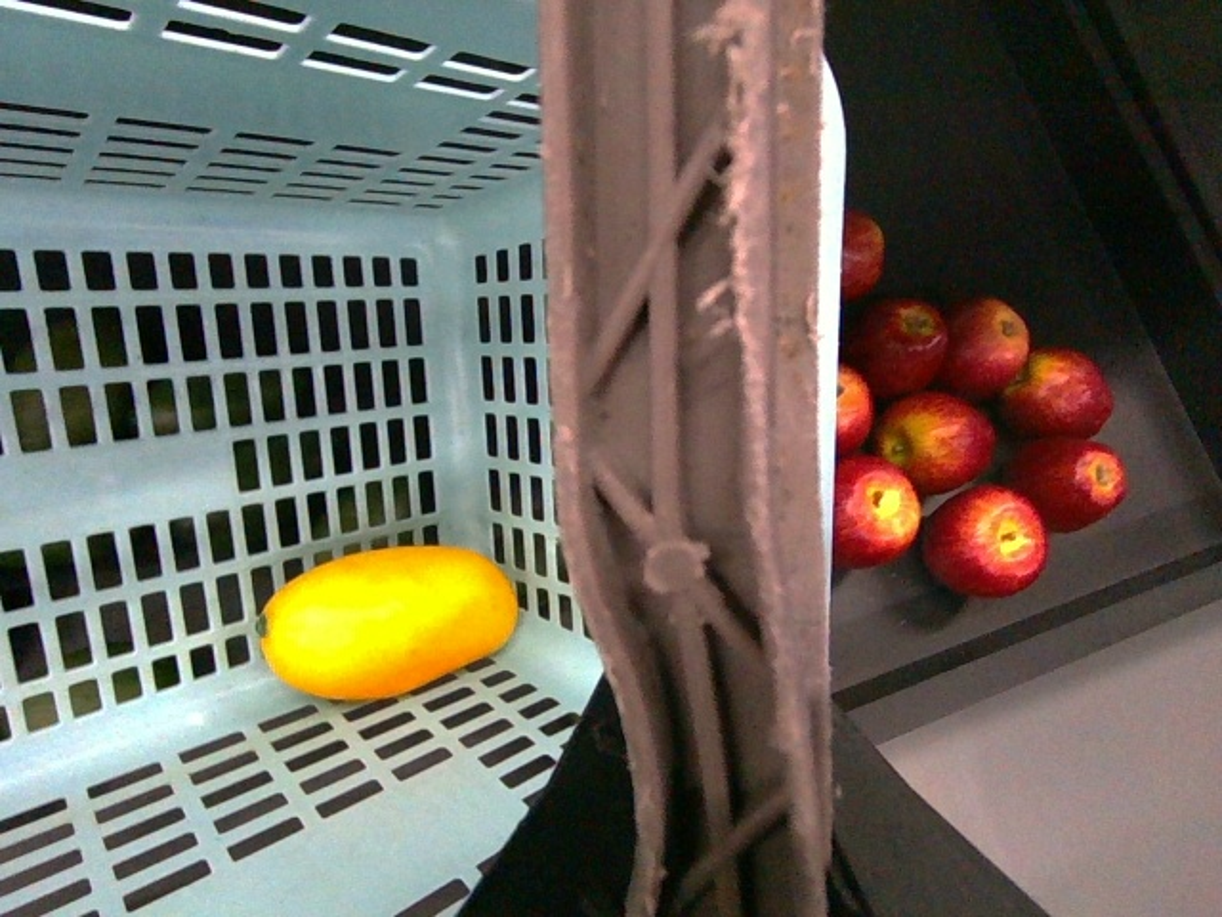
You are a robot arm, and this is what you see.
> gripper aperture needed for the mango?
6.0 cm
> What's the biggest dimension of the mango?
10.3 cm
